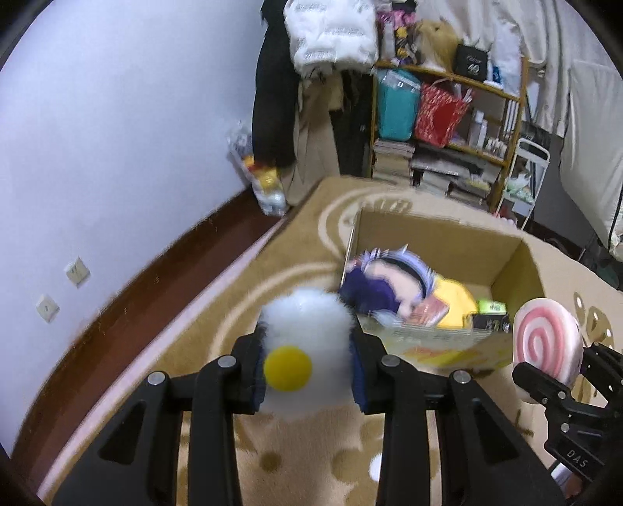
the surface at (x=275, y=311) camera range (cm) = 10.2
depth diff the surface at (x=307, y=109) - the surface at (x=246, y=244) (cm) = -24.6
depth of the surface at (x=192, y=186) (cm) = 96.4
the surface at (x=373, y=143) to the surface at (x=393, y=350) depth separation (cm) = 80.3
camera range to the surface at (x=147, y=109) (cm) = 62.0
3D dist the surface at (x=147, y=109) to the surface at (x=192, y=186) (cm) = 42.0
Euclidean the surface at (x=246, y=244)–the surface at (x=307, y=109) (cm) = 68.8
